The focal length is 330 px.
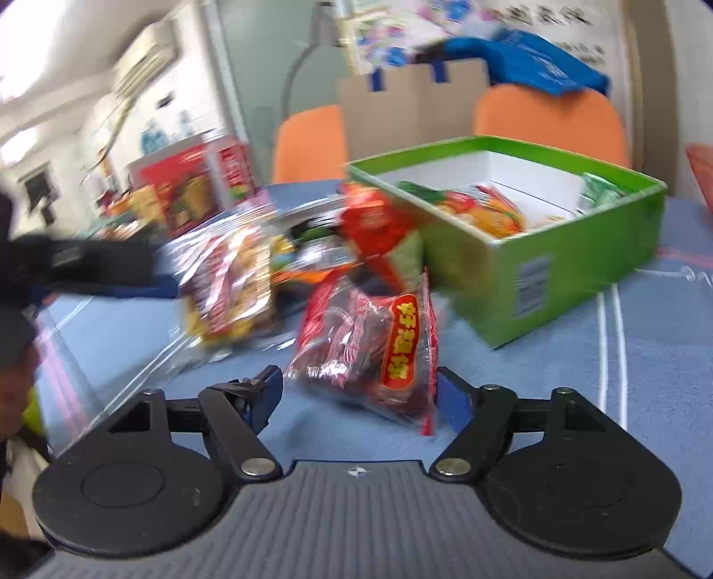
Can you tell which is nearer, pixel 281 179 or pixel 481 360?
pixel 481 360

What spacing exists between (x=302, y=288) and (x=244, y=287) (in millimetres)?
42

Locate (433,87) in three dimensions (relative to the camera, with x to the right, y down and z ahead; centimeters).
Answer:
(18.5, -50.4, 69.9)

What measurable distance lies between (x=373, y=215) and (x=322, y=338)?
3.77 inches

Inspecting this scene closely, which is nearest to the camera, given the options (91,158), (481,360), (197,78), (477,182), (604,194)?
(481,360)

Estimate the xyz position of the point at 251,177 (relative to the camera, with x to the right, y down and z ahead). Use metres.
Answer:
(-0.207, -0.221, 0.593)

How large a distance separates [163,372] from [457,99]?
810 mm

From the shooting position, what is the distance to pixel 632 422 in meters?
0.111

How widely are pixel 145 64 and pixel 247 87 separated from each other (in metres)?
0.824

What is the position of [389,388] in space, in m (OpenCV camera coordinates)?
(0.013, 0.042, 0.142)

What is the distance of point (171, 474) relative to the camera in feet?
0.158

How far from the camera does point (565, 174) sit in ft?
0.938

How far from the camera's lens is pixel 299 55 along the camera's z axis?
41.85 inches

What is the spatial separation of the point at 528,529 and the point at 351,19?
1.248 metres

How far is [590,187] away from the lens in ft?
0.793

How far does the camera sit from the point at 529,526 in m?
0.037

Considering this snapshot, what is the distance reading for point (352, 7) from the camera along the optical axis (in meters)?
0.821

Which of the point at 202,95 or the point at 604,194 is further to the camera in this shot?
the point at 202,95

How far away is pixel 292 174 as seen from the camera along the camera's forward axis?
1.067 meters

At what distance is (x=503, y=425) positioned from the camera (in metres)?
0.071

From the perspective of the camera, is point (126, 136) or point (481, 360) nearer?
point (481, 360)

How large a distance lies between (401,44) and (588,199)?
711 mm

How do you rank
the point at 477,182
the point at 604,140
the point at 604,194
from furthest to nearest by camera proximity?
the point at 604,140 → the point at 477,182 → the point at 604,194
